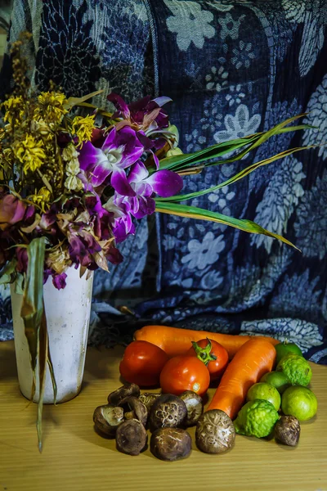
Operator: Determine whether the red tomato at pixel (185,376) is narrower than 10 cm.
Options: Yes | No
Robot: Yes
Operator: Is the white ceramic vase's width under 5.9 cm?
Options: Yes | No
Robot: No
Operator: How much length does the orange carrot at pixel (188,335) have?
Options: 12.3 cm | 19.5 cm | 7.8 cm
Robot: 19.5 cm
